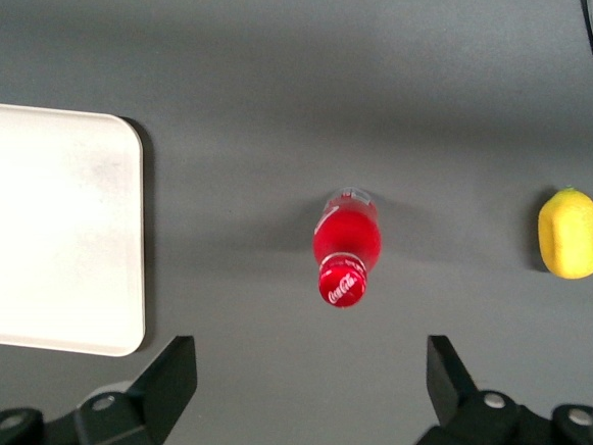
the cap located at (x=343, y=275) grasp width: 2.6 cm
the coke bottle located at (x=348, y=236) depth estimate: 26.6 cm
